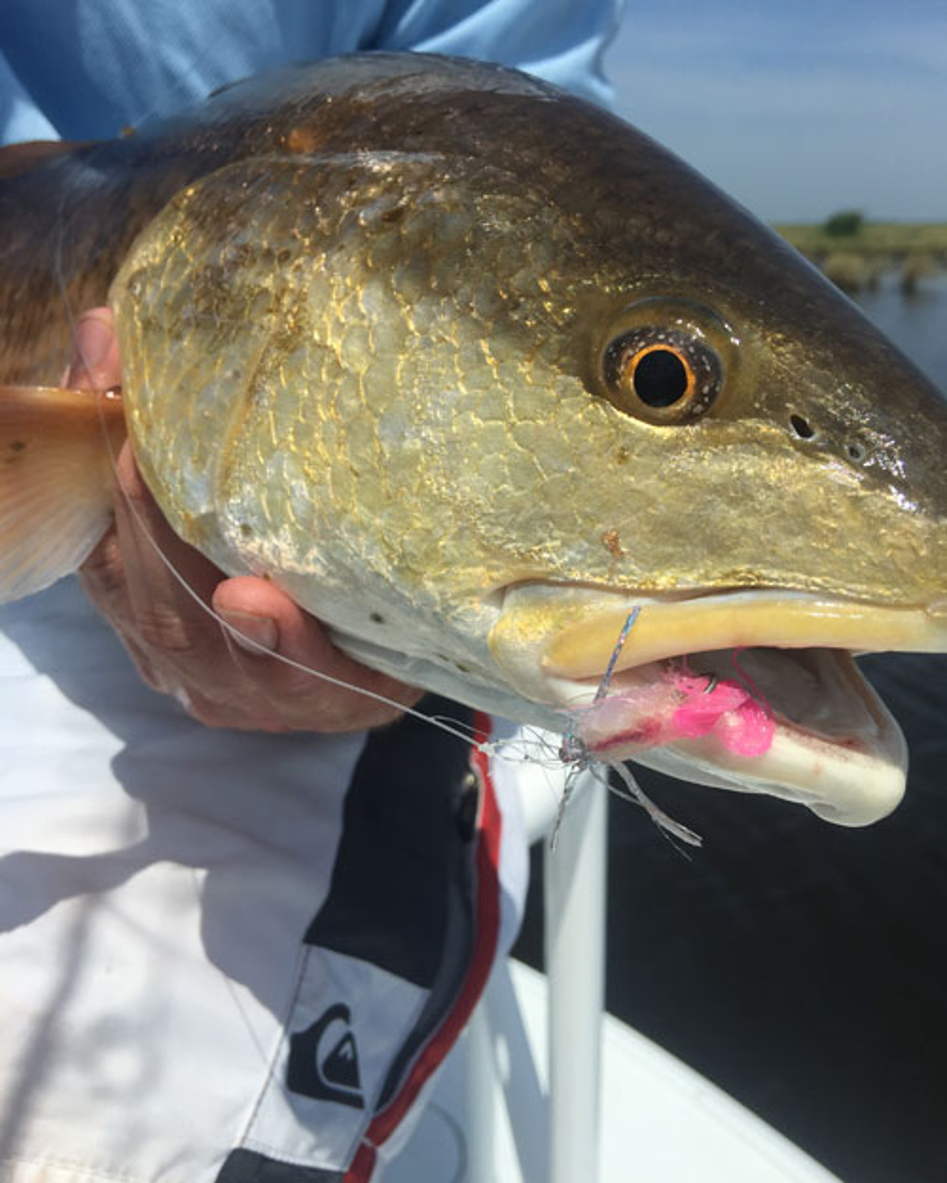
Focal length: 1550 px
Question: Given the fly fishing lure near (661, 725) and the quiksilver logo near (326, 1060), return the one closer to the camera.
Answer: Going with the fly fishing lure.

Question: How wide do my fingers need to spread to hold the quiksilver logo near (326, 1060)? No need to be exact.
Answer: roughly 30 mm

